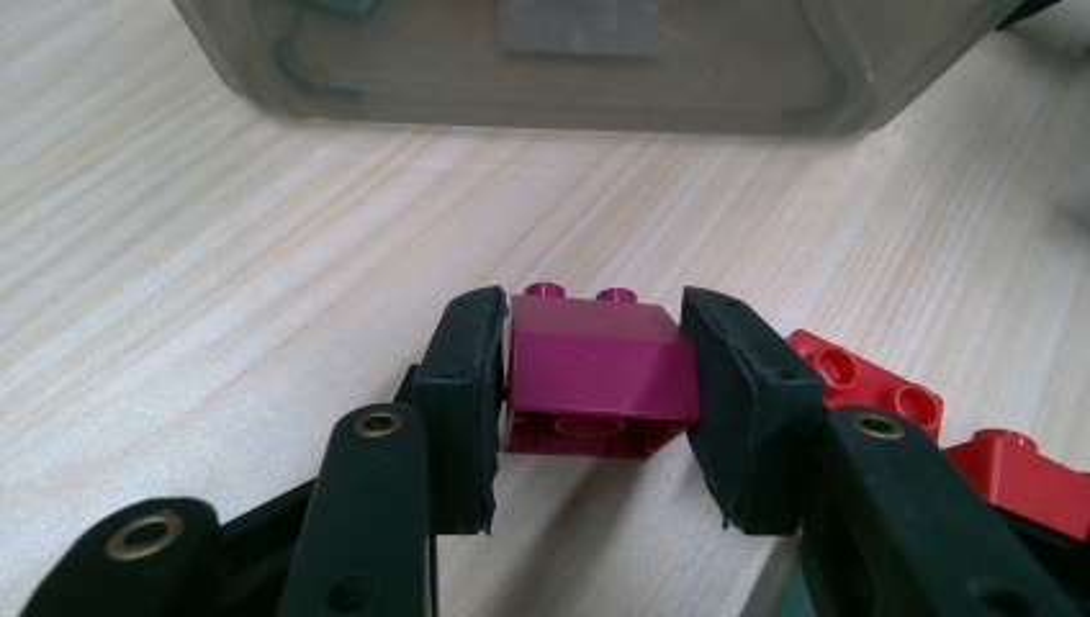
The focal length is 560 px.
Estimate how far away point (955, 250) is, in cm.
15.4
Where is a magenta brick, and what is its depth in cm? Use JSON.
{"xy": [602, 394], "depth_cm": 8.3}
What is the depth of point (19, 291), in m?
0.12
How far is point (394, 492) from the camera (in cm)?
5.8
